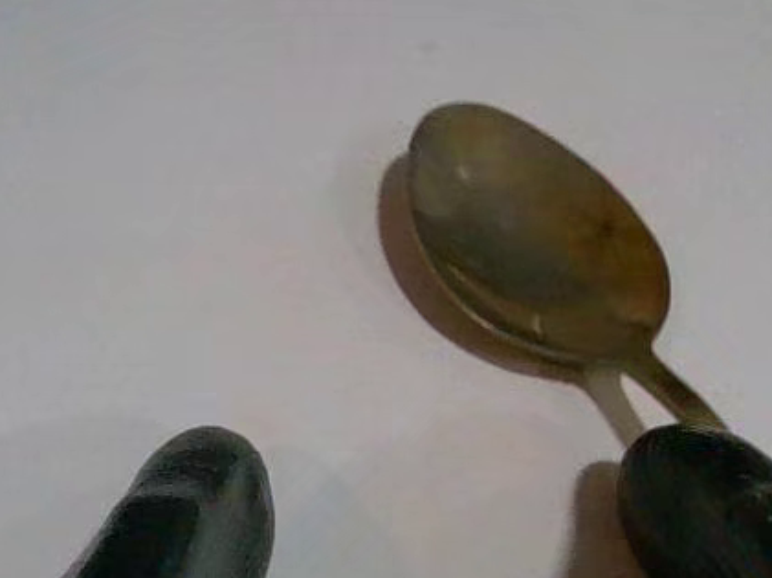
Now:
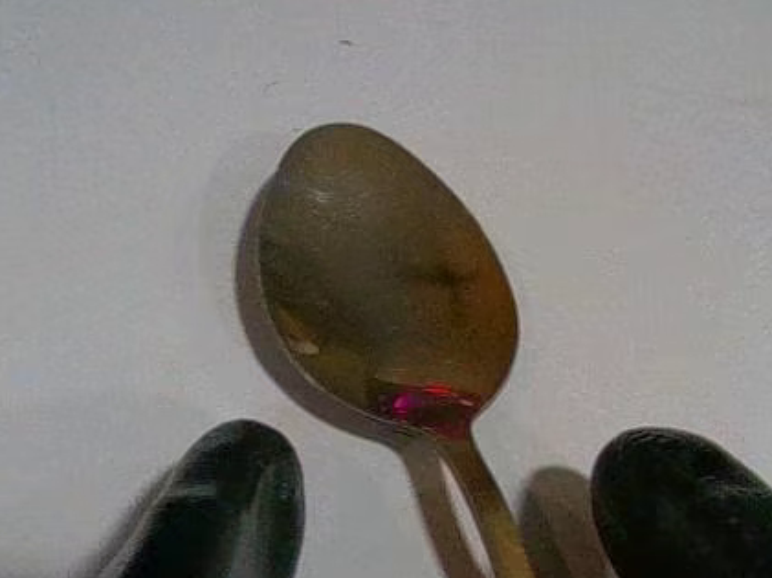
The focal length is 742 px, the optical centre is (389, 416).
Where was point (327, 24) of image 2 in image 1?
[382, 25]
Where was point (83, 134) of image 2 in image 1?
[187, 155]
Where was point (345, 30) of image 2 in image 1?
[401, 28]
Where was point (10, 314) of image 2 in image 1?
[165, 326]
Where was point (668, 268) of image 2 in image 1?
[763, 201]
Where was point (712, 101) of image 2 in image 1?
[759, 44]
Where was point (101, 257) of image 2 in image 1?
[236, 263]
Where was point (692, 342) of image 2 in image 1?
out of view
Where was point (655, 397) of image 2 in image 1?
out of view
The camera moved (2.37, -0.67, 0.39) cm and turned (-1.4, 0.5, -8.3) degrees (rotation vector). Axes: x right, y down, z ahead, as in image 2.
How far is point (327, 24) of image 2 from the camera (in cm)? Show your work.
Match in image 1: (382, 25)
Lens distortion: small
With the camera's turn undone = (382, 25) rotated by (1.4, -0.5, 8.3) degrees = (434, 4)
Disparity in x = 434 - 327 = 107 px
Pixels from centre = 434 - 389 = 45 px
Depth = (focal length · move right - pixels from centre · move ahead) / disparity = (742 · 2.37 - 45 · 0.39) / 107 = (1758.54 - 17.55) / 107 = 1740.99 / 107 = 16.3 cm
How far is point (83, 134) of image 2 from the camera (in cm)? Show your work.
Match in image 1: (187, 155)
Lens distortion: small
With the camera's turn undone = (187, 155) rotated by (1.4, -0.5, 8.3) degrees = (220, 107)
Disparity in x = 220 - 83 = 137 px
Pixels from centre = 220 - 389 = -169 px
Depth = (focal length · move right - pixels from centre · move ahead) / disparity = (742 · 2.37 - (-169) · 0.39) / 137 = (1758.54 - (-65.91)) / 137 = 1824.45 / 137 = 13.3 cm
